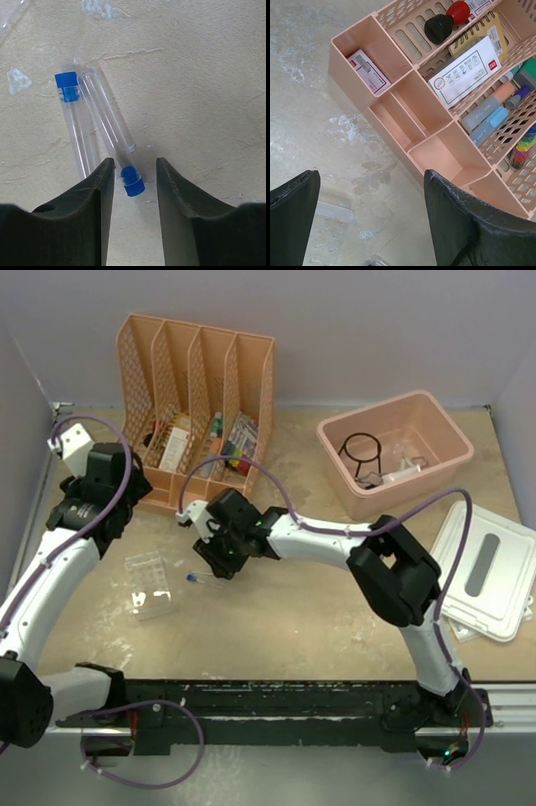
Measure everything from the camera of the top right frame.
Where along the depth axis is the peach organizer at pixel column 405, row 119, counting from the camera, in cm?
Answer: I'd say 32.2 centimetres.
How far should you strafe to line up with the peach organizer at pixel column 405, row 119, in cm?
Answer: Looks like 3.8 centimetres right.
